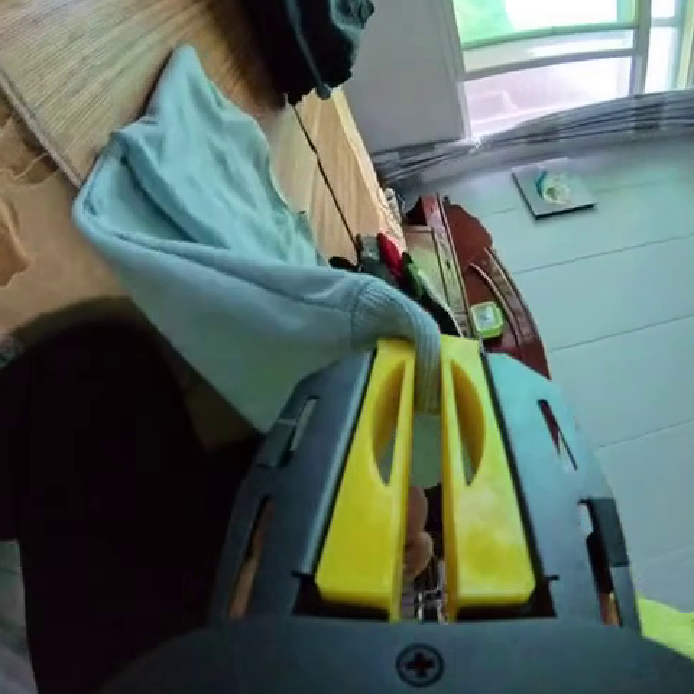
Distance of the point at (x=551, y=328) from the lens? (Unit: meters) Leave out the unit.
2.185

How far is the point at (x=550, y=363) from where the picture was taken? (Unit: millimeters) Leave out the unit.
2084

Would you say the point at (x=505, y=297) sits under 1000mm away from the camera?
no

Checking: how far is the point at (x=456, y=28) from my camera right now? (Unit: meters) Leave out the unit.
2.116

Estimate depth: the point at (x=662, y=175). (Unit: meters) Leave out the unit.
2.357

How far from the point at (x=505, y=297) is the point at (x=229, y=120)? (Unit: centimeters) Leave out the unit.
208.0

